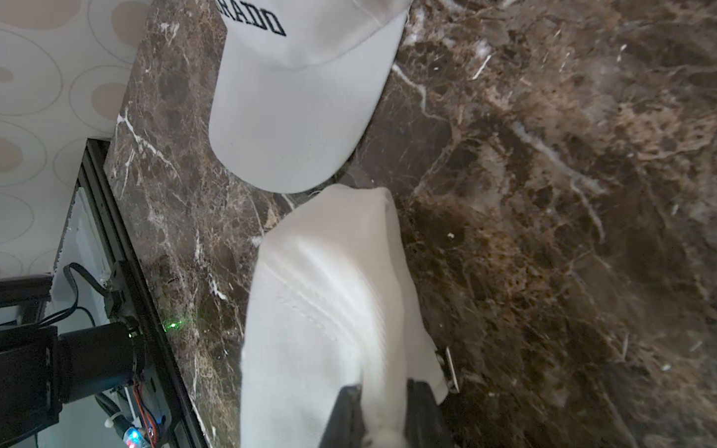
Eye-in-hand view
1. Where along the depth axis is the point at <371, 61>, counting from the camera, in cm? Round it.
20 centimeters
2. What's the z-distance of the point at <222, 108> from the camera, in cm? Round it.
27 centimeters
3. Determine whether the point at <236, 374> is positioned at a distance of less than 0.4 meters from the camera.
Yes
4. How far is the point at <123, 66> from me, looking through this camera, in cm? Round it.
49 centimeters
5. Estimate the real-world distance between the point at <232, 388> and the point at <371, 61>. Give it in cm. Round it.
27 centimeters
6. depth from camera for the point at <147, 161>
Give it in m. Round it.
0.40 meters
